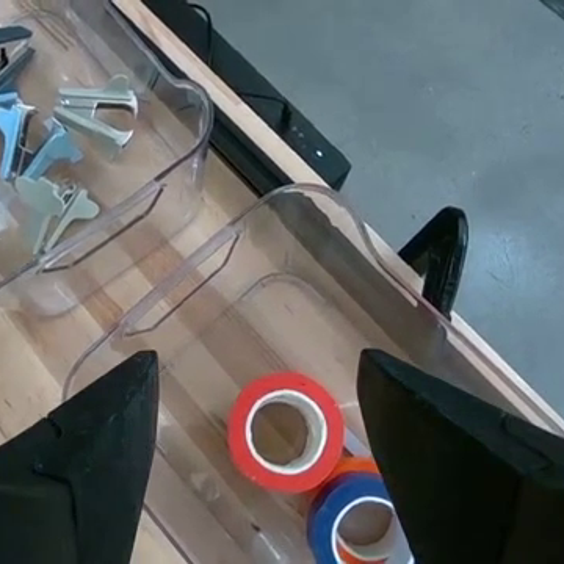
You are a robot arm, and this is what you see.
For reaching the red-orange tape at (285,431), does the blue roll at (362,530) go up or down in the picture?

up

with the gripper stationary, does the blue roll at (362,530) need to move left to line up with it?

yep

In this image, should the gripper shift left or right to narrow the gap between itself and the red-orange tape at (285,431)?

right

